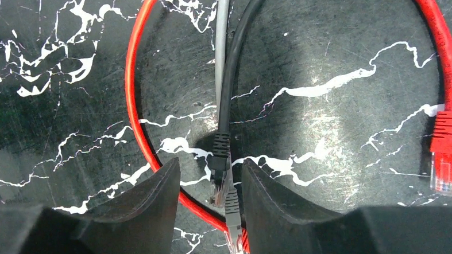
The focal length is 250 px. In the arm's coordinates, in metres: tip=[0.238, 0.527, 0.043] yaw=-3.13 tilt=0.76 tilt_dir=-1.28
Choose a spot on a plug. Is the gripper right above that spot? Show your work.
Plug: at (443, 141)
Going straight down, the gripper lands at: (209, 152)
Offset right in the image ≈ 0.127 m
Offset up in the image ≈ 0.015 m
Image right, in the arm's axes = (cos(yaw), sin(yaw)) = (cos(-3.13), sin(-3.13)) = (-1.000, -0.012)
Image up, in the arm's axes = (-sin(yaw), cos(yaw)) = (0.012, -1.000)
Move = offset right · image right + offset up · image up = 0.127 · (-1.000, -0.012) + 0.015 · (0.012, -1.000) = (-0.127, -0.017) m
Target = tip + move = (0.238, 0.527) + (-0.127, -0.017) = (0.111, 0.510) m
Length of the move = √((-0.127)² + (-0.017)²) = 0.128 m
Lined up (within 0.02 m)? 0.128 ≥ 0.02, so no
